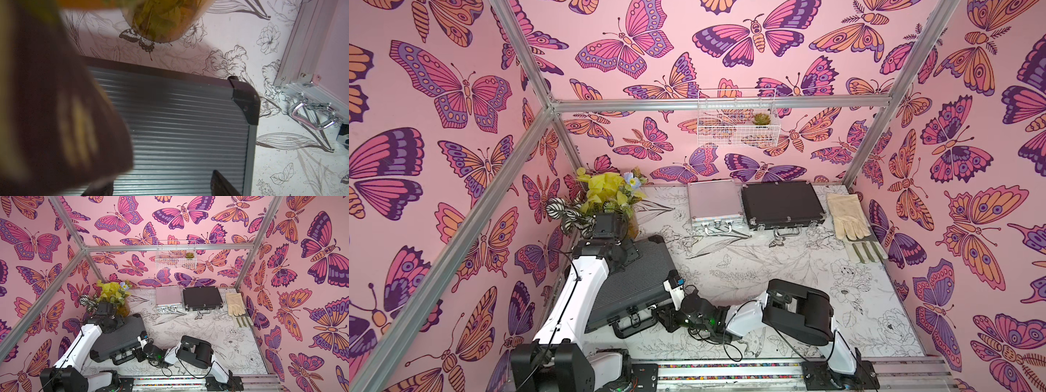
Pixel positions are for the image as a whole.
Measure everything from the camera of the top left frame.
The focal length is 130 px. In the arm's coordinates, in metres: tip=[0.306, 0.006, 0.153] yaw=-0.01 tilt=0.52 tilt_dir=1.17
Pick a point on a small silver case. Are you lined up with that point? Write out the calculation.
Small silver case: at (316, 49)
Where the gripper would land: (153, 152)
Gap right in the image ≈ 0.305 m
Gap up in the image ≈ 0.143 m
Image right, in the arm's axes = (cos(yaw), sin(yaw)) = (cos(-0.01), sin(-0.01)) = (1.000, -0.010)
Image up, in the arm's axes = (-sin(yaw), cos(yaw)) = (0.010, 1.000)
Move = gap right × image right + gap up × image up = 0.305 × (1.000, -0.010) + 0.143 × (0.010, 1.000) = (0.306, 0.140) m
Goal = tip + move = (0.306, 0.006) + (0.306, 0.140) = (0.612, 0.146) m
Length of the move = √(0.306² + 0.140²) = 0.337 m
Lined up (within 0.02 m)? 0.337 ≥ 0.02, so no
